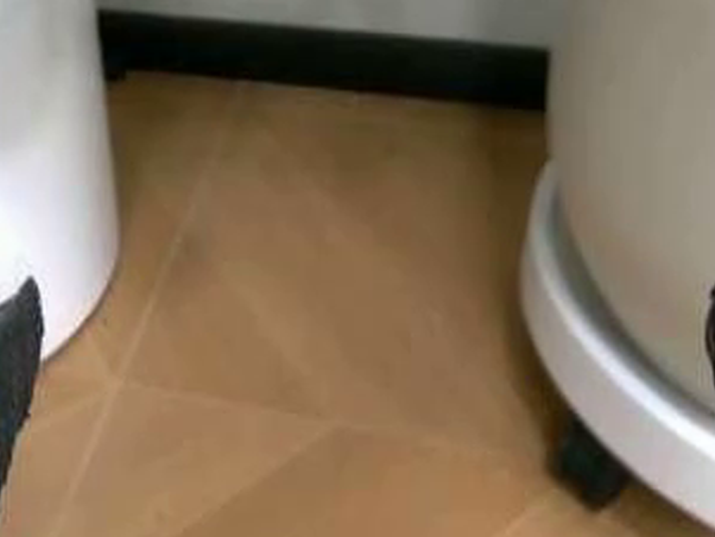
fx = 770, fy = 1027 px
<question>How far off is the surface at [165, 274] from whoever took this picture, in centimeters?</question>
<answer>~77.1 cm</answer>
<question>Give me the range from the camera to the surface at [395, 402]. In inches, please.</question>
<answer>~26.7 in</answer>
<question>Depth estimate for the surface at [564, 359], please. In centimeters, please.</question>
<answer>~60.1 cm</answer>
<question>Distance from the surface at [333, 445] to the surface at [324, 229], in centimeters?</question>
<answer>~23.6 cm</answer>
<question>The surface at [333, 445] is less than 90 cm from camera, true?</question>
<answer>Yes</answer>
